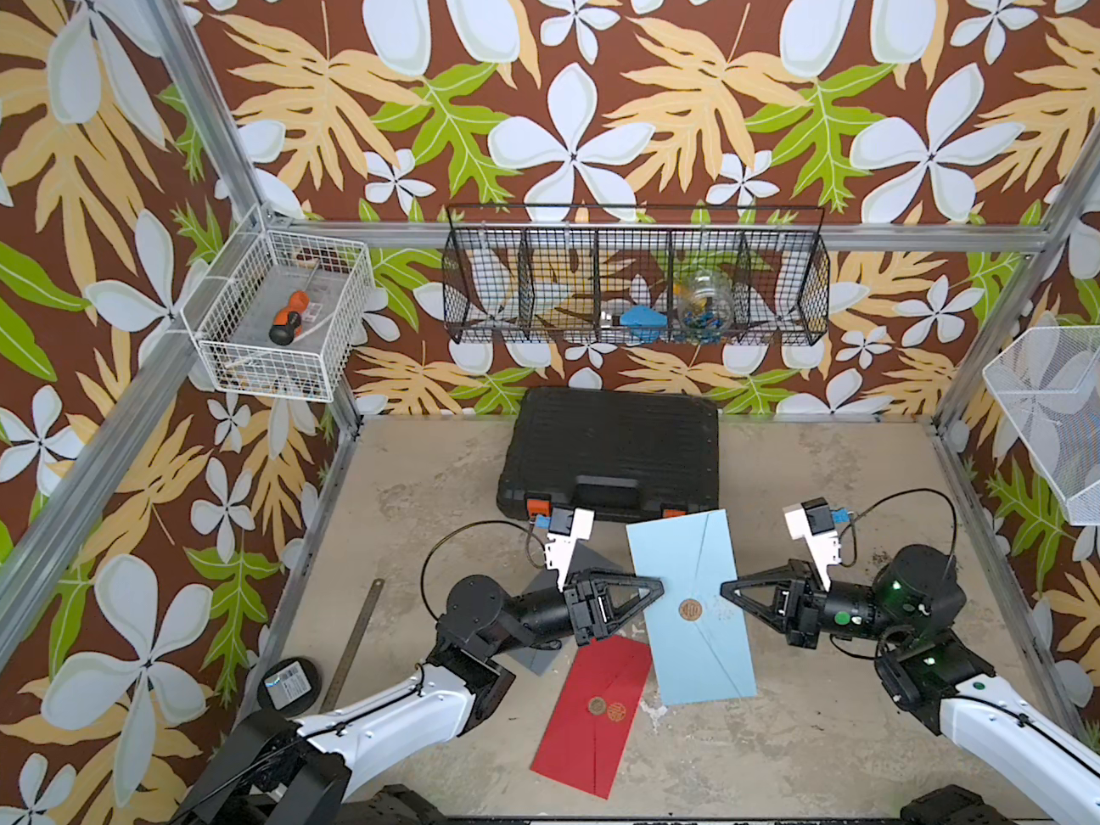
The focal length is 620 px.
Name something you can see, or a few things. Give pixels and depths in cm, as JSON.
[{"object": "white wire basket", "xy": [332, 272], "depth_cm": 96.3}, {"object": "black round tape measure", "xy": [289, 687], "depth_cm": 87.5}, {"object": "orange black screwdriver", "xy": [285, 322], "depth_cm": 81.1}, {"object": "black wire basket", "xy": [629, 273], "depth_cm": 99.3}, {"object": "clear jar in basket", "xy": [706, 317], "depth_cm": 97.5}, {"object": "blue object in basket", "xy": [646, 322], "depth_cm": 96.1}]
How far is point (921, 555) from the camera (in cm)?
60.2
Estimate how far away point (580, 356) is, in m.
1.154
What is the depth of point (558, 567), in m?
0.681
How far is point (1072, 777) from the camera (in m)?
0.479
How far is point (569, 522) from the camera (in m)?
0.670
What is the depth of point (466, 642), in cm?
58.7
